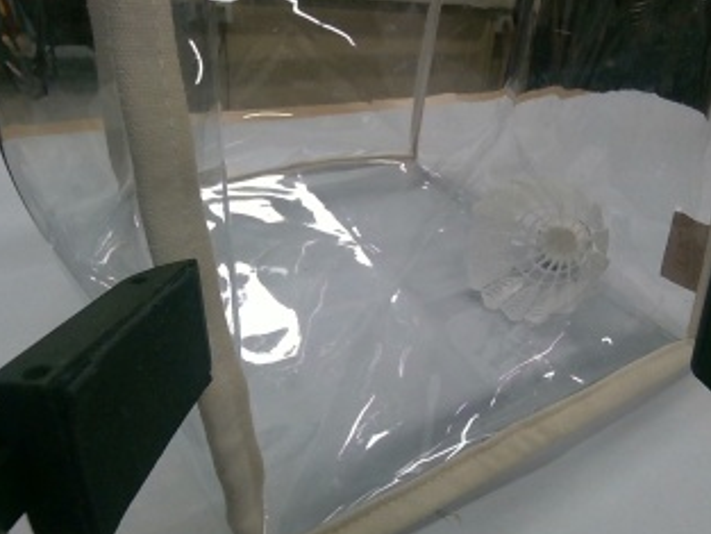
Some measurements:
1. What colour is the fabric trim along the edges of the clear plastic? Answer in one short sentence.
The fabric trim is beige.
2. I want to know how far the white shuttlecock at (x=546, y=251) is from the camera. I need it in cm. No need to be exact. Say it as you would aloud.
Twenty-seven centimetres
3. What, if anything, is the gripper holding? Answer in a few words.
Nothing that can be seen
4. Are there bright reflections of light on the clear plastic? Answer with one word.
Yes
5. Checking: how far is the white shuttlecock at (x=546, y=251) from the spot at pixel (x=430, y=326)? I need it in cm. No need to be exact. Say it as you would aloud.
Ten centimetres
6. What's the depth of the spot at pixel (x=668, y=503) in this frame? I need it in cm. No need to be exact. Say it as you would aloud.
Fifteen centimetres
